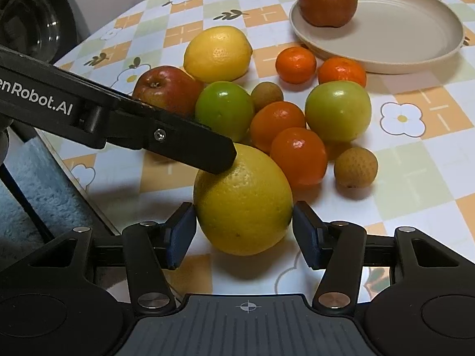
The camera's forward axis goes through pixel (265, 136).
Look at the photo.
Where would the large yellow citrus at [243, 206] be in the camera's coordinate system (x forward, y left, z up)? Give x, y, z in cm.
[12.8, 0.1, -2.9]
